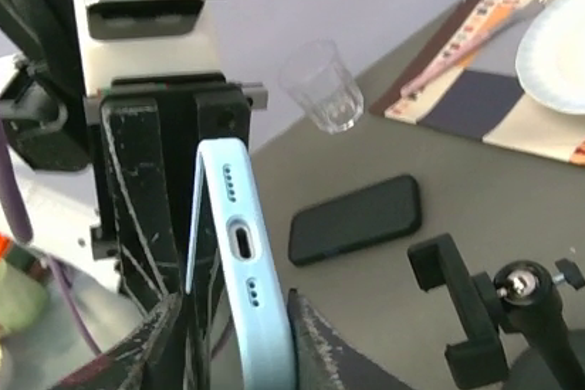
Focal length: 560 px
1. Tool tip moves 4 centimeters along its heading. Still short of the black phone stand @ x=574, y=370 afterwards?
Yes.
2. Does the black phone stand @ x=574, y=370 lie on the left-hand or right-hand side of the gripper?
Right.
